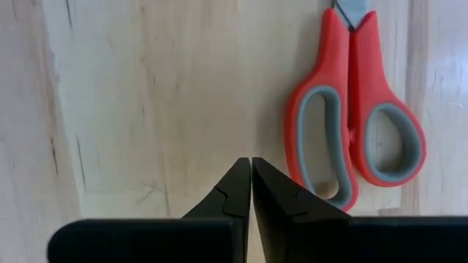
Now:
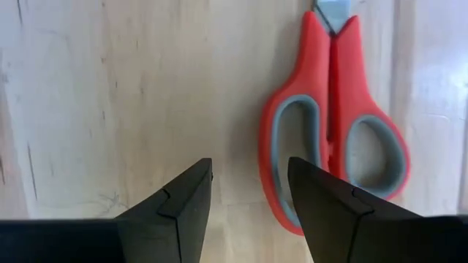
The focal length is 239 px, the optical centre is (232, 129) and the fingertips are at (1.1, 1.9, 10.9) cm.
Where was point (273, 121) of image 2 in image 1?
[298, 111]
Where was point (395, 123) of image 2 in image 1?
[411, 110]
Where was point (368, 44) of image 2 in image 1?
[385, 37]
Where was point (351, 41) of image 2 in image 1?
[369, 34]
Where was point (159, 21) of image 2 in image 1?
[192, 22]
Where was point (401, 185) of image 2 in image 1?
[417, 170]
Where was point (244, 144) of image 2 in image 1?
[271, 133]
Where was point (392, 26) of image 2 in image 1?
[407, 20]
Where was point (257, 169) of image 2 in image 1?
[284, 157]
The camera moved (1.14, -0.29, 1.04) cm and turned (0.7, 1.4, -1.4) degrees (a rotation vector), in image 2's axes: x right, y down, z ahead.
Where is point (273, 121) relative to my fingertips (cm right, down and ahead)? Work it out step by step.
Same point in image 1: (298, 111)
Lens distortion: small
With the camera's turn undone = (298, 111) rotated by (-0.7, -1.4, 1.4) degrees = (292, 116)
Disparity in x = 292 − 273 = 19 px
Pixels from centre = 292 − 232 = 60 px
Depth = (focal length × move right − pixels from centre × move ahead) ÷ disparity = (239 × 1.14 − 60 × 1.04) ÷ 19 = (272.46 − 62.4) ÷ 19 = 210.06 ÷ 19 = 11.1 cm
Right of the camera = (x − centre x) × depth ÷ focal length = (273 − 232) × 11.1 ÷ 239 = 1.9 cm
Down from the camera = (y − centre y) × depth ÷ focal length = (121 − 129) × 11.1 ÷ 239 = -0.4 cm
From the fingertips = (right, down, depth) − fingertips = (1.9, -0.4, 11.1) − (1.1, 1.9, 10.9) = (0.8, -2.3, 0.2) cm
Between the fingers? no
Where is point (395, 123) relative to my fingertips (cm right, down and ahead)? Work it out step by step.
Same point in image 1: (411, 110)
Lens distortion: small
With the camera's turn undone = (411, 110) rotated by (-0.7, -1.4, 1.4) degrees = (402, 117)
Disparity in x = 402 − 395 = 7 px, too small to triangulate
Depth by eye ≈ 12.2 cm
Right of the camera = (x − centre x) × depth ÷ focal length = (395 − 232) × 12.2 ÷ 239 = 8.3 cm
Down from the camera = (y − centre y) × depth ÷ focal length = (123 − 129) × 12.2 ÷ 239 = -0.3 cm
From the fingertips = (right, down, depth) − fingertips = (8.3, -0.3, 12.2) − (1.1, 1.9, 10.9) = (7.2, -2.2, 1.3) cm
Between the fingers? no
